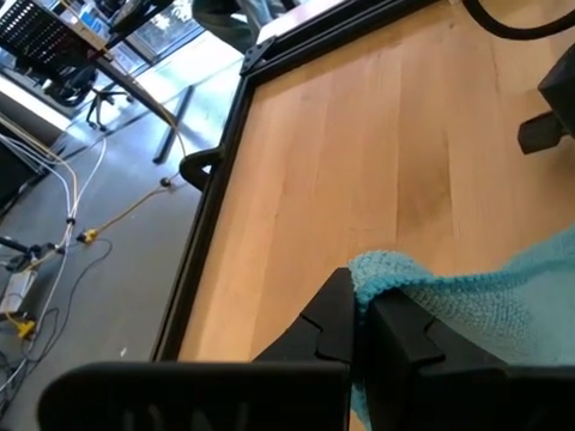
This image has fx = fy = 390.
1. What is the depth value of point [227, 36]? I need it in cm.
Around 243.1 centimeters
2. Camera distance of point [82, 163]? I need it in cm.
Around 378.0 centimeters
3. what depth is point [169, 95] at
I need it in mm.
Around 3346 millimeters
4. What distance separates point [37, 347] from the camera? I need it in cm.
Around 245.6 centimeters
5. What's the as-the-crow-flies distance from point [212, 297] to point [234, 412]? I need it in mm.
Around 402 millimeters
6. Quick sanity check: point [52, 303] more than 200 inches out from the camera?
No
